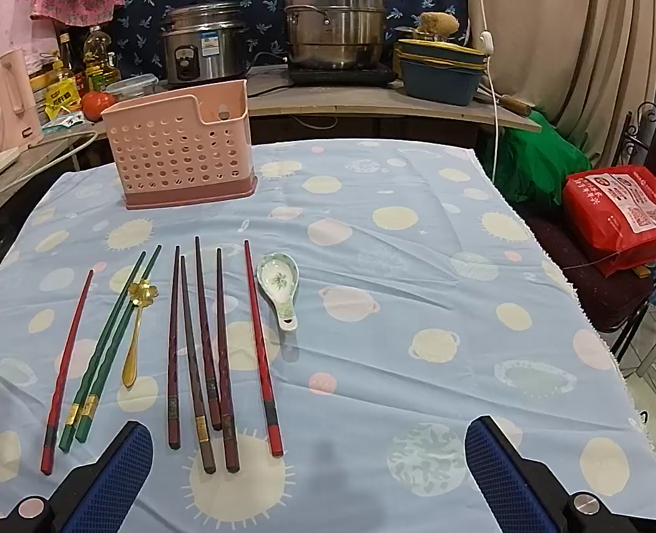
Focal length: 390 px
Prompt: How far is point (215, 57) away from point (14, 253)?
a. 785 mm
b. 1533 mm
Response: a.

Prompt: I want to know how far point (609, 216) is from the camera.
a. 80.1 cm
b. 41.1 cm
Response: a.

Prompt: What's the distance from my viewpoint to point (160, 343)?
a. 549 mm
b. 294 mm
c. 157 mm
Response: b.

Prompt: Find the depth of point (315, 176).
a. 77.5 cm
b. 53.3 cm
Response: b.

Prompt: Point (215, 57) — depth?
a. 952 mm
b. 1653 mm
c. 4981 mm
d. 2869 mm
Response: a.

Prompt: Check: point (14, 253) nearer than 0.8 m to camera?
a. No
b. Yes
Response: b.

